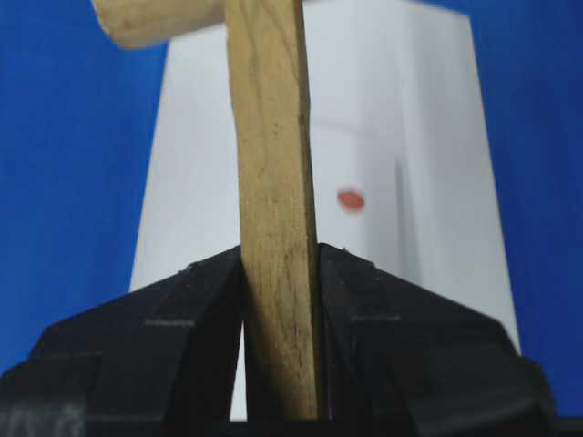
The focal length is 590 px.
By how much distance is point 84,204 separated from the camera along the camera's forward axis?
11.90 inches

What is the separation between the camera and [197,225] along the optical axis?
1.024 ft

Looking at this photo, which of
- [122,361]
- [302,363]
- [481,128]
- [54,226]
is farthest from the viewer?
[481,128]

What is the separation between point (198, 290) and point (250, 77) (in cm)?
6.2

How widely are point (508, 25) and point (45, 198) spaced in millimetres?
354

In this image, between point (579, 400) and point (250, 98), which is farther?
point (579, 400)

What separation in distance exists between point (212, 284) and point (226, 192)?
0.223m

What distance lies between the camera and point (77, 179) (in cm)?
30.7

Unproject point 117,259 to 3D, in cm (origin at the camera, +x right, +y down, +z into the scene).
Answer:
(-8.5, 1.7, 29.5)

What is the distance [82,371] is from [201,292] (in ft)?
0.100

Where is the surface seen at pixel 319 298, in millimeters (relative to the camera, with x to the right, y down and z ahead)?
(7, 16, 131)

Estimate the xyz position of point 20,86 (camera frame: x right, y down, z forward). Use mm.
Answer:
(-145, -76, 320)

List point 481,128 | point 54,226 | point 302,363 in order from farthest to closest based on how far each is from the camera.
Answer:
point 481,128, point 54,226, point 302,363

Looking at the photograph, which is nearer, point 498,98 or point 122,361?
point 122,361

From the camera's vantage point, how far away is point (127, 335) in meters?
0.080

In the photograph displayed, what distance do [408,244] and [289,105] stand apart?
220 mm

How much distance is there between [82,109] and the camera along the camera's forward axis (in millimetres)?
325

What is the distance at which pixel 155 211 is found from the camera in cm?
30.9

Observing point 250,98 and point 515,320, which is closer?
point 250,98

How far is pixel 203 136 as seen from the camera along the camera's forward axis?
0.336m

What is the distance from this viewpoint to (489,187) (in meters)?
0.378

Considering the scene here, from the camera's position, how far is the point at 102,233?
0.979 ft

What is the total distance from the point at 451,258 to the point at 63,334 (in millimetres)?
294
